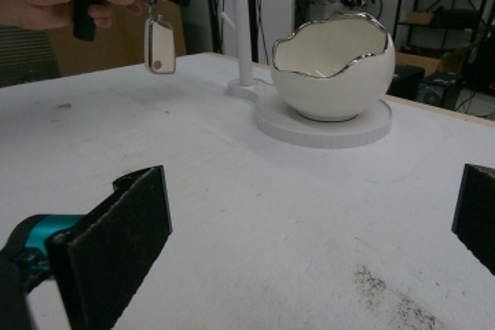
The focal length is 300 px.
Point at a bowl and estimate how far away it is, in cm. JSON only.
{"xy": [326, 81], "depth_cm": 28.0}
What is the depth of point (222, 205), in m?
0.23
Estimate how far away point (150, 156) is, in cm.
29.8
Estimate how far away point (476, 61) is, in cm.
237.4
